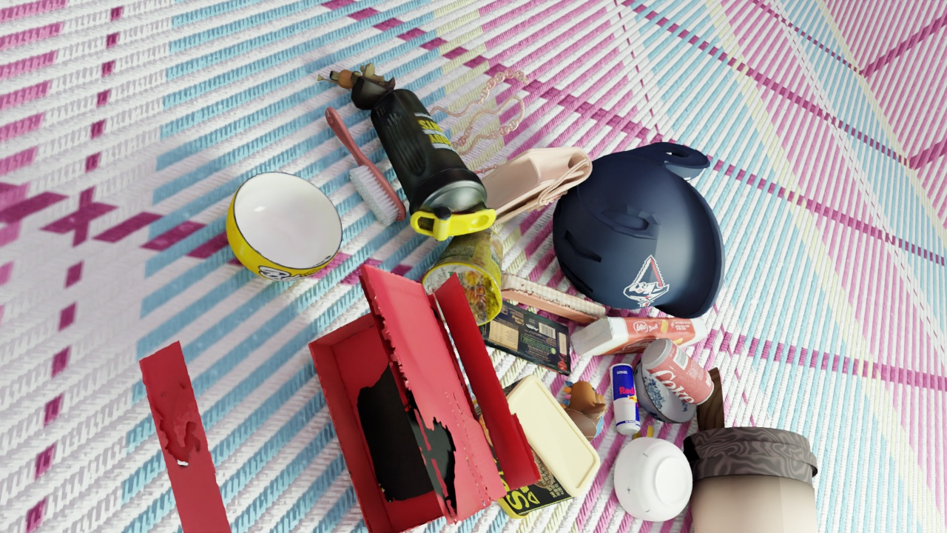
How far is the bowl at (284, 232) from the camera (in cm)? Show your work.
Edge pixels: (226, 226), (342, 226)
Physical size across the line of sight ≈ 12.2 cm
Size in pixels = 342 - 226 = 116 px
Focal length ≈ 680 px
Depth = focal length × physical size / size in pixels = 680 × 12.2 / 116 = 71.5 cm
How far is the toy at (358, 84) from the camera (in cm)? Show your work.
Edge pixels: (320, 74), (369, 109)
Physical size across the line of sight ≈ 8.0 cm
Size in pixels = √((369 - 320)² + (109 - 74)²) = 60 px
Depth = focal length × physical size / size in pixels = 680 × 8.0 / 60 = 90.7 cm
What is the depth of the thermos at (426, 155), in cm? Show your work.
Edge pixels: (396, 88), (458, 236)
Physical size across the line of sight ≈ 20.1 cm
Size in pixels = √((458 - 396)² + (236 - 88)²) = 160 px
Depth = focal length × physical size / size in pixels = 680 × 20.1 / 160 = 85.4 cm
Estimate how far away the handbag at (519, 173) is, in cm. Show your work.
Edge pixels: (482, 85), (551, 203)
Physical size across the line of sight ≈ 18.6 cm
Size in pixels = √((551 - 482)² + (203 - 85)²) = 137 px
Depth = focal length × physical size / size in pixels = 680 × 18.6 / 137 = 92.3 cm
